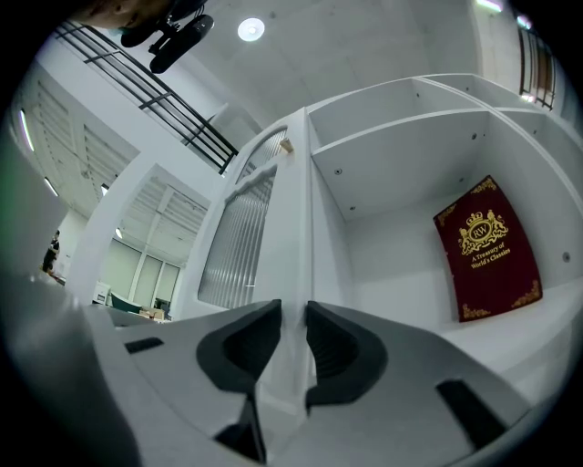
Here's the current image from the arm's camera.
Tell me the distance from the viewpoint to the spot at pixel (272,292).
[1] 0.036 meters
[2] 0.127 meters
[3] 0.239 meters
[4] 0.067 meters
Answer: [2] 0.127 meters
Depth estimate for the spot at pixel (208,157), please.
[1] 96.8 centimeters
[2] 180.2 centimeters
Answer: [2] 180.2 centimeters
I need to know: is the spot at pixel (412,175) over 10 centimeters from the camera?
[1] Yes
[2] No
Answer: [1] Yes
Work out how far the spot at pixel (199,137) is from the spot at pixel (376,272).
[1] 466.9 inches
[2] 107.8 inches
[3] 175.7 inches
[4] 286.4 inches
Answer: [2] 107.8 inches
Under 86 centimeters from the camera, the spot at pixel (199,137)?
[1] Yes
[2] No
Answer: [2] No
